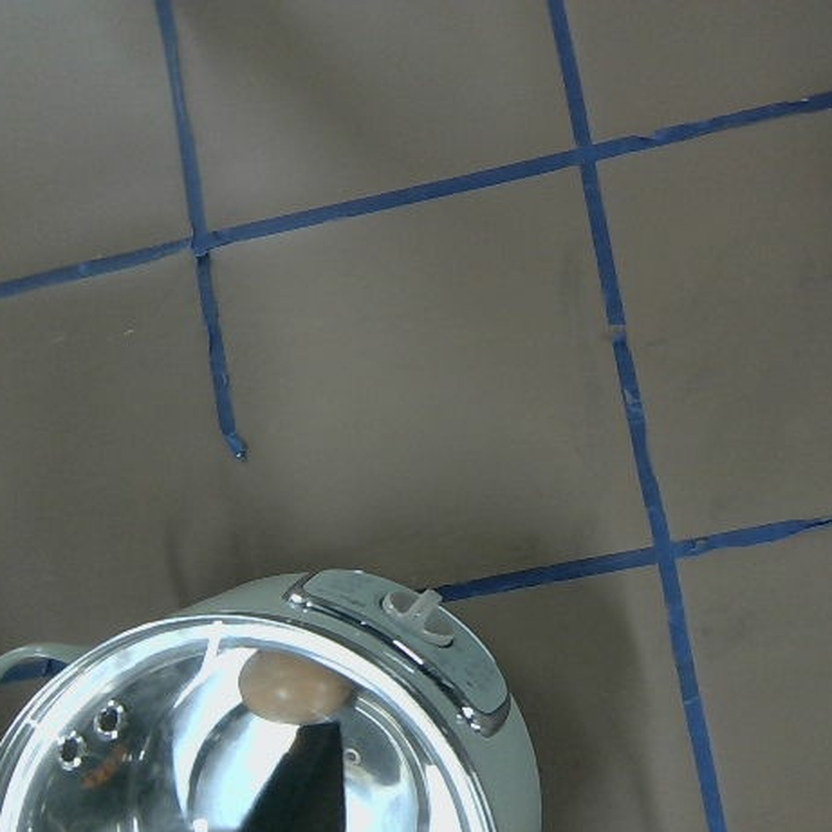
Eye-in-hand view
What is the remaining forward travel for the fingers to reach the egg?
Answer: 25.5 centimeters.
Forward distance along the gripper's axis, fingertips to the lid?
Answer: 26.7 centimeters.
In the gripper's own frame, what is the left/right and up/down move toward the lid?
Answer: 21.6 centimeters left; 13.7 centimeters down.
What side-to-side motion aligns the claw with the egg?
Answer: 13.6 centimeters left.
